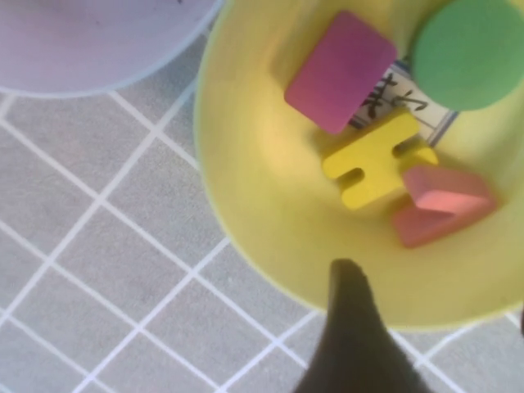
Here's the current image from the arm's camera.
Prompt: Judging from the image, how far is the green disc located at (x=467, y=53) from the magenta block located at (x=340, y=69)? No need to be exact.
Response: The vector from the green disc located at (x=467, y=53) to the magenta block located at (x=340, y=69) has a length of 0.04 meters.

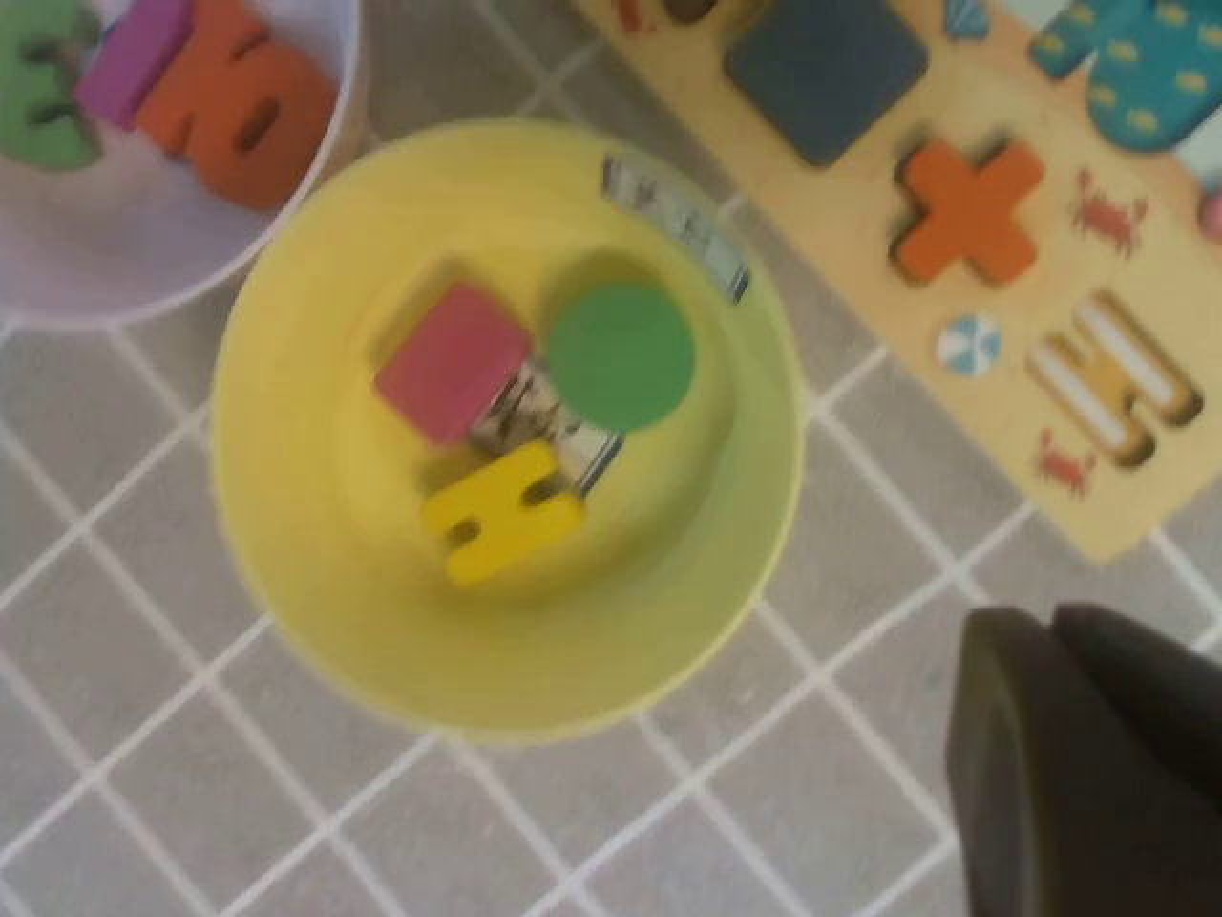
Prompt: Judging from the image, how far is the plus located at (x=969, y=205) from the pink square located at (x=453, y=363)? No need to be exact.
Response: The vector from the plus located at (x=969, y=205) to the pink square located at (x=453, y=363) has a length of 0.12 meters.

